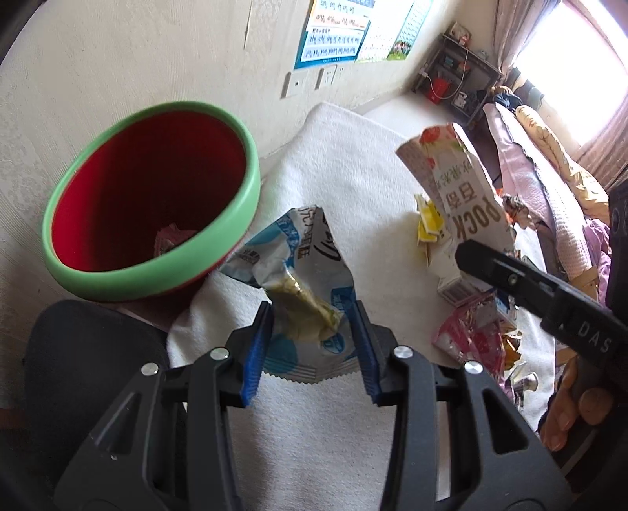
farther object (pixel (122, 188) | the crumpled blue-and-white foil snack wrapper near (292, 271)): Pixel (122, 188)
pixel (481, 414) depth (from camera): 4 centimetres
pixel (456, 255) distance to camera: 13 centimetres
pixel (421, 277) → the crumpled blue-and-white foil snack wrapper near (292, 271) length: 17 centimetres
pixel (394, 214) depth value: 26 centimetres
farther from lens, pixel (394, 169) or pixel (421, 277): Pixel (394, 169)
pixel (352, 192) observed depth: 26 centimetres
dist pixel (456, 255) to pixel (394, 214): 14 centimetres
